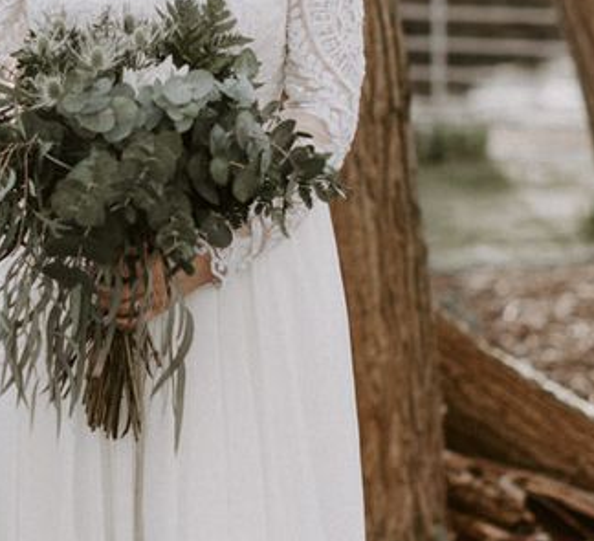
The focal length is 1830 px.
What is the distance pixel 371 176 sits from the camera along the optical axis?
5025 mm

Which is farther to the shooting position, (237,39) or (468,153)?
(468,153)

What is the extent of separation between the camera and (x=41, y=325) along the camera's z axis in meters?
3.37

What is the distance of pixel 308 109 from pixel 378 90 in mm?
1604

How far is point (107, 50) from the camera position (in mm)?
3073

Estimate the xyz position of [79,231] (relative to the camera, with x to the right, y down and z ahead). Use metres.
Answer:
(-0.35, -0.06, 2.99)

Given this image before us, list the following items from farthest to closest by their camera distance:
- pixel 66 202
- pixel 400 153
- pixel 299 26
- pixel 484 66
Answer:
pixel 484 66 > pixel 400 153 > pixel 299 26 > pixel 66 202

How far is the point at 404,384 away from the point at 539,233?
7.81m

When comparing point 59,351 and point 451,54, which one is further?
point 451,54

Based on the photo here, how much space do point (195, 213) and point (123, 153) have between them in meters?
0.20

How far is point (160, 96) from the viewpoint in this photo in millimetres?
2918

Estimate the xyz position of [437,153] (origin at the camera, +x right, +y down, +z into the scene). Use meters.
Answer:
(1.20, -1.00, 15.88)

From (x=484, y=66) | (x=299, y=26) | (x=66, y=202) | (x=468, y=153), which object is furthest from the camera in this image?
(x=484, y=66)

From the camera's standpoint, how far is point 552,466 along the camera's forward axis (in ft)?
19.9

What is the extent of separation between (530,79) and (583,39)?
636 inches

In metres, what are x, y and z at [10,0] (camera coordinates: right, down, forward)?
(-0.55, -0.51, 3.49)

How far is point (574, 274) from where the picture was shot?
10931 millimetres

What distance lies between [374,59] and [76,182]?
2162 mm

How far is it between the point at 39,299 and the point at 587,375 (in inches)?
214

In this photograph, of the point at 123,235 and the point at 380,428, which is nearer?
the point at 123,235

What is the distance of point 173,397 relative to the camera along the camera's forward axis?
333cm

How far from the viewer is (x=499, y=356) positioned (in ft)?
20.0

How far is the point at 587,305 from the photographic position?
9.91m
